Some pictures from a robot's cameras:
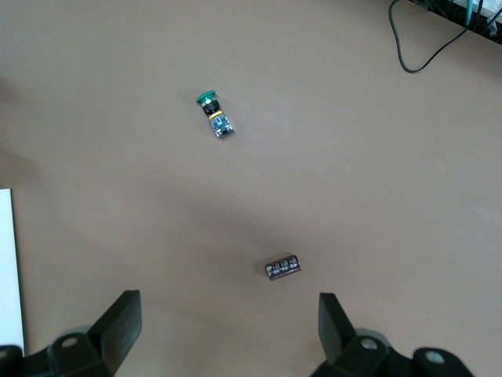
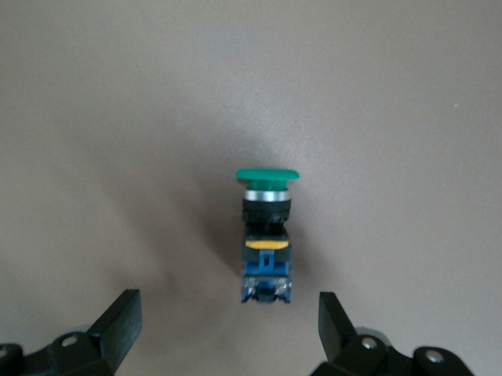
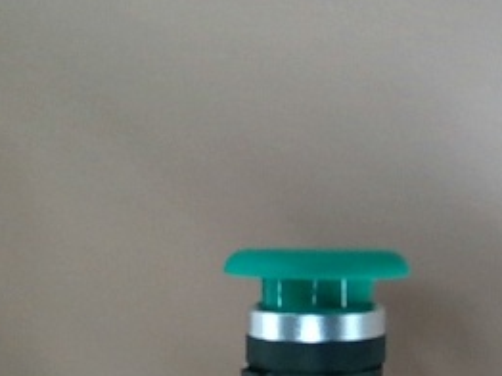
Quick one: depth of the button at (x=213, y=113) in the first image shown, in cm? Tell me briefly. 51.9 centimeters.
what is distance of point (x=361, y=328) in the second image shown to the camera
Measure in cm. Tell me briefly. Around 20.2 centimeters.
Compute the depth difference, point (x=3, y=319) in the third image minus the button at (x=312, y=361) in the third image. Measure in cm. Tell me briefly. Something like 21.1 centimeters.
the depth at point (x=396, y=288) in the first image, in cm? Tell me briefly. About 59.0 centimeters from the camera.
